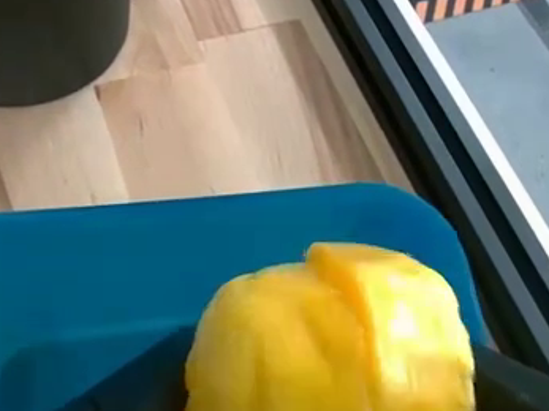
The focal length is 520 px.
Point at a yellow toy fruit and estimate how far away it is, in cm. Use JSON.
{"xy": [326, 391], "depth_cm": 7.5}
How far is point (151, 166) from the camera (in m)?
0.179
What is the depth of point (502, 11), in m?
1.407
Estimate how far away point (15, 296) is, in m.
0.125
